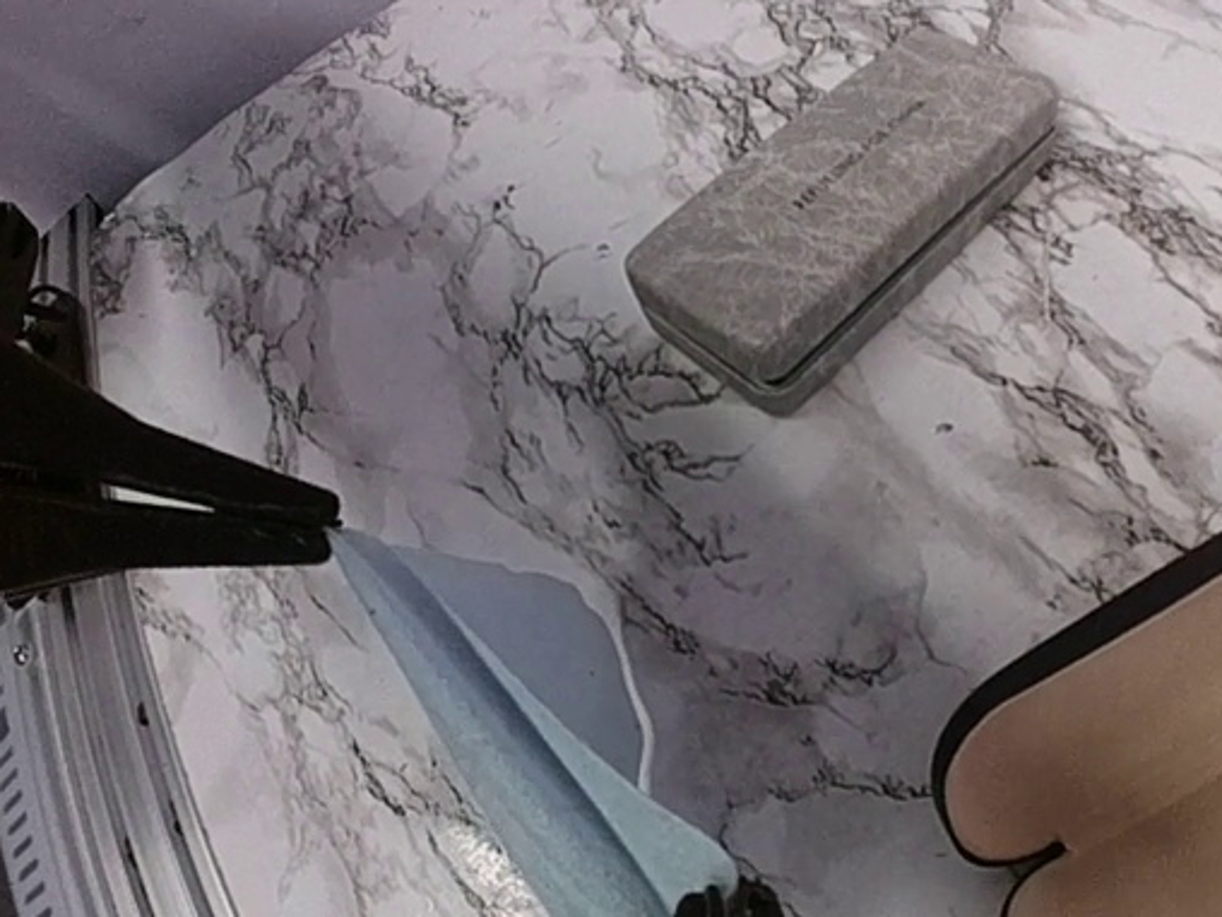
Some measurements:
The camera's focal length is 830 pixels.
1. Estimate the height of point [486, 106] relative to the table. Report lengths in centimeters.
about 0.0cm
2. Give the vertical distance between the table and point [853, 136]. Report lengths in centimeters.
about 3.7cm
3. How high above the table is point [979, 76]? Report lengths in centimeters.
about 3.8cm
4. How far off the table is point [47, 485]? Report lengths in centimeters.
about 16.6cm
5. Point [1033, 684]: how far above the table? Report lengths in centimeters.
about 5.4cm
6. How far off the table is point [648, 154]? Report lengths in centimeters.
about 0.0cm
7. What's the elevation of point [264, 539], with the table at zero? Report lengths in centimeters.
about 13.9cm
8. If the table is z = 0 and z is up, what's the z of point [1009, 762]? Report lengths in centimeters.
about 3.9cm
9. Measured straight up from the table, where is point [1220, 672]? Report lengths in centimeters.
about 2.5cm
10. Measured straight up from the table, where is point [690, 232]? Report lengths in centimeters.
about 3.6cm
